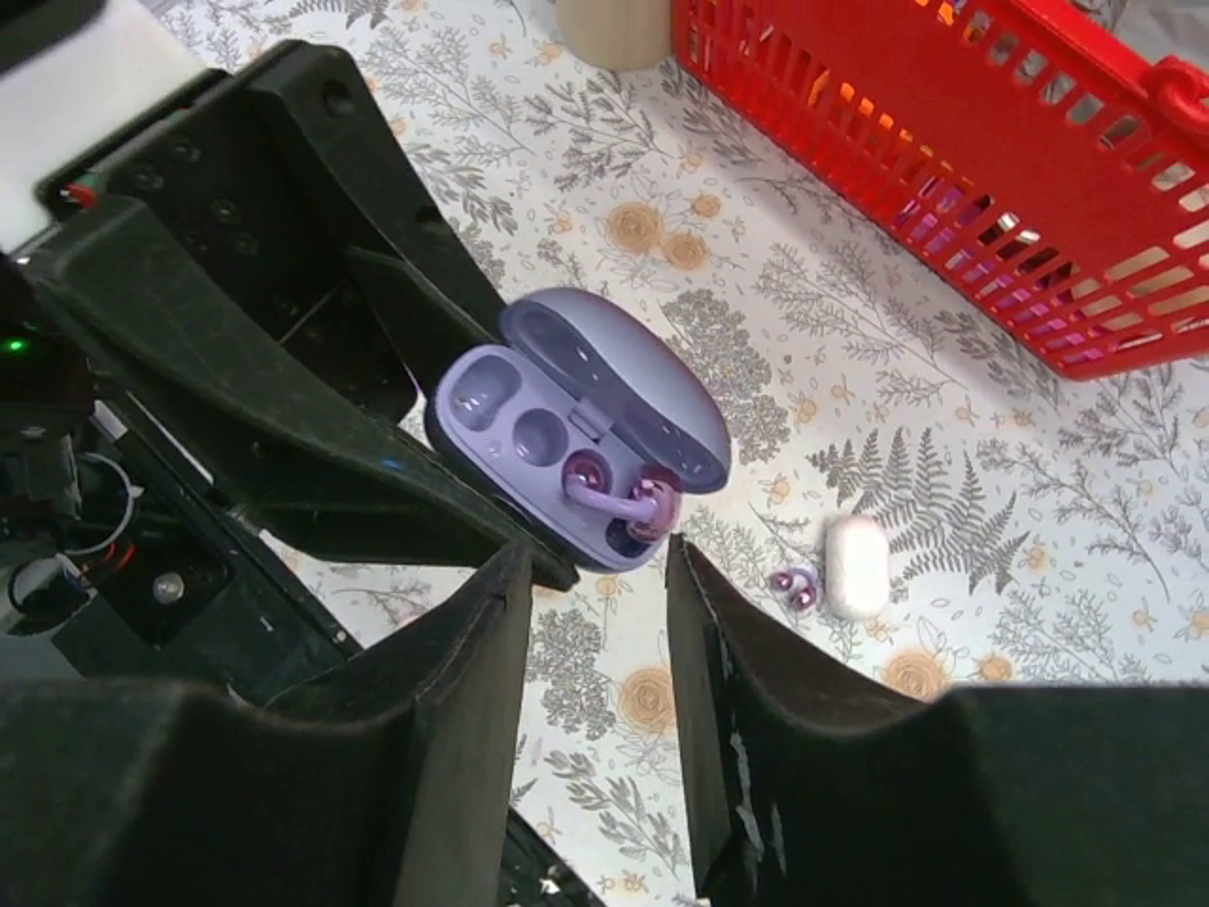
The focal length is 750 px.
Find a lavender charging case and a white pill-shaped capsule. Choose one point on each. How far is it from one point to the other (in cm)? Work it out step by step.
Lavender charging case: pixel (580, 378), depth ≈ 16.7 cm
White pill-shaped capsule: pixel (858, 547), depth ≈ 47.3 cm
Difference in the image plane ≈ 18.3 cm
Depth difference = 47.3 − 16.7 = 30.6 cm
Total distance = √(difference in the image plane² + depth difference²) = √(18.3² + 30.6²) = 35.7 cm
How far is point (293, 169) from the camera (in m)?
0.167
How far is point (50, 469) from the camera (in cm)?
38.6
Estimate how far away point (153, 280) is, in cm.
13.6
